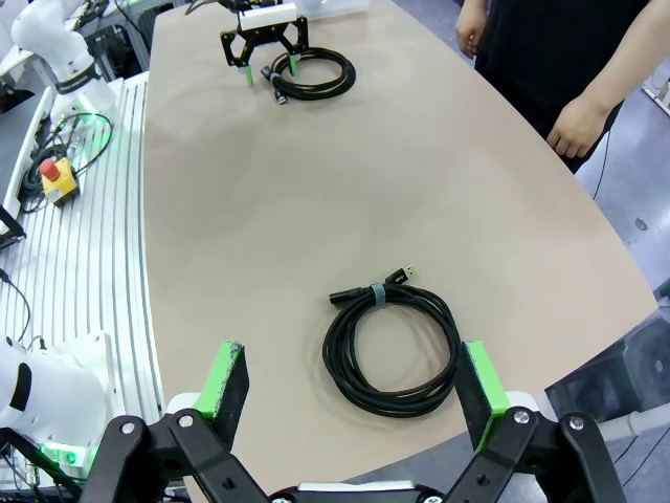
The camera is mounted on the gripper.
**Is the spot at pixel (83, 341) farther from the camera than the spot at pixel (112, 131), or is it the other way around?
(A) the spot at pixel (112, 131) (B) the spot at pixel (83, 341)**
(A)

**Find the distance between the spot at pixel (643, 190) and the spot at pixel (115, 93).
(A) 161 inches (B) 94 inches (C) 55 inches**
(B)

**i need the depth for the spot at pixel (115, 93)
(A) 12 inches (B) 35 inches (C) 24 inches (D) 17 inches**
(B)

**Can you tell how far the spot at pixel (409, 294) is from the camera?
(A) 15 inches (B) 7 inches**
(A)

